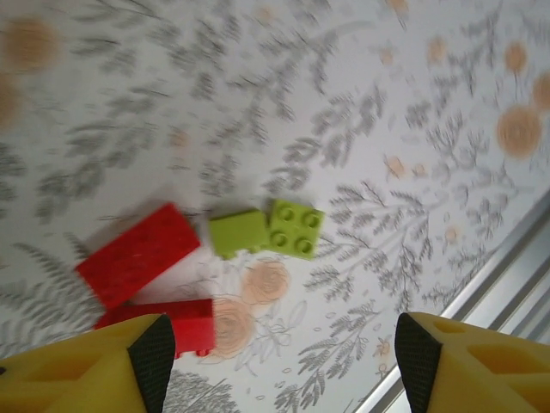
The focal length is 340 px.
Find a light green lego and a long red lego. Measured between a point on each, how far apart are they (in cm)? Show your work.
Light green lego: pixel (295, 223), depth ≈ 20.3 cm
Long red lego: pixel (126, 264), depth ≈ 18.6 cm
Offset across the image ≈ 9.7 cm
Depth offset = 20.3 - 18.6 = 1.7 cm
Distance = sqrt(offset across the image^2 + depth offset^2) = sqrt(9.7^2 + 1.7^2) = 9.8 cm
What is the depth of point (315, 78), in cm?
22.2
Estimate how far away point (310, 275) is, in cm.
22.7
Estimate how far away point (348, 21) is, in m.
0.224
